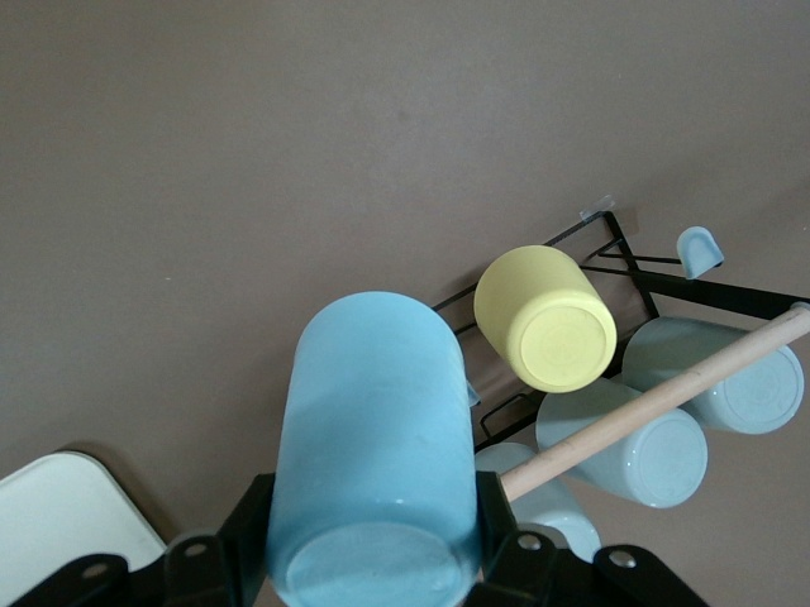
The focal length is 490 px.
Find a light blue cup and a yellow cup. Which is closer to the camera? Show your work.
Light blue cup: at (372, 512), depth ≈ 11.9 cm
Yellow cup: at (541, 315), depth ≈ 24.5 cm
Compare the depths: 11.9 < 24.5
Closer to the camera: light blue cup
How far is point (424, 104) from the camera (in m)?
0.378
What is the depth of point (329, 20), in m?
0.360
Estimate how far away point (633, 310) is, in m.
0.427
